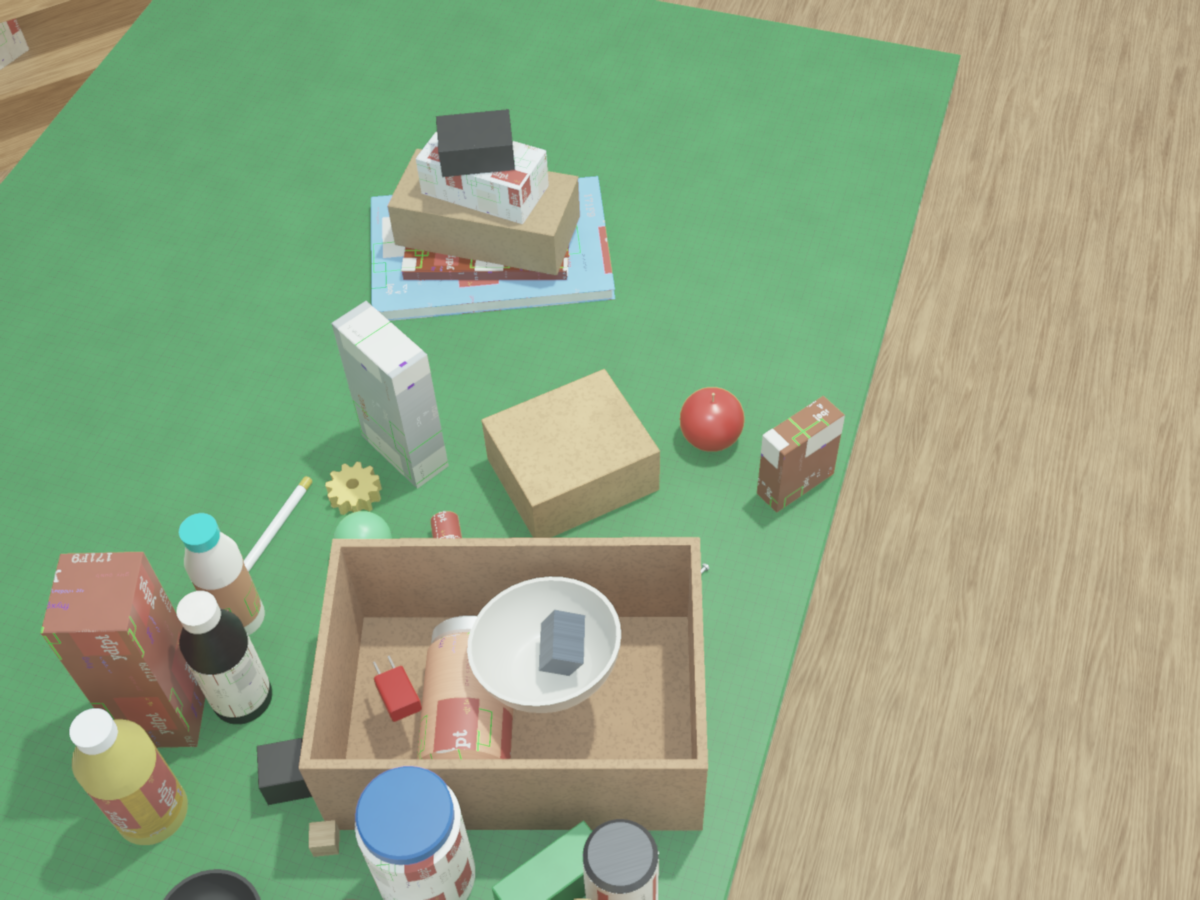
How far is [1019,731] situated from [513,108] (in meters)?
1.05

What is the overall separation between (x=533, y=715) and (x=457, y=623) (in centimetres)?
10.4

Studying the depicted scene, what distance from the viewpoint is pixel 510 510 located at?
1.31 metres

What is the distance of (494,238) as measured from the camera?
4.670 ft

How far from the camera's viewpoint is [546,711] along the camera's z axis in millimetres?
1078

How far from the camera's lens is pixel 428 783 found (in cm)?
100.7

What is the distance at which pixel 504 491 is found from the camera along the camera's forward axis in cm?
132.1

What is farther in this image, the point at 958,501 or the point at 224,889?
the point at 958,501

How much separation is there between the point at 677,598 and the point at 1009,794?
0.85m

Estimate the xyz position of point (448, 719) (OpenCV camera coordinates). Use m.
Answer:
(-0.119, 0.211, 1.101)

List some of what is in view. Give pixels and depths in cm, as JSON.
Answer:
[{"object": "bottle", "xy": [220, 570], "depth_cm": 115.4}, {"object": "box", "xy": [391, 393], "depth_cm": 121.7}]

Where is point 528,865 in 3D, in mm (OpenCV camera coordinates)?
(-54, 312, 1057)

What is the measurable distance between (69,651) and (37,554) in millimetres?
289

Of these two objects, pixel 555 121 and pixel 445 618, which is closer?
pixel 445 618

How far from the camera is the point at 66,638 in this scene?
102.2 centimetres

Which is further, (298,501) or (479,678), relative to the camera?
(298,501)

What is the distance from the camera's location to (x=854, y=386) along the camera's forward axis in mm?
1384

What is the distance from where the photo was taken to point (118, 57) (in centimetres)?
172.0
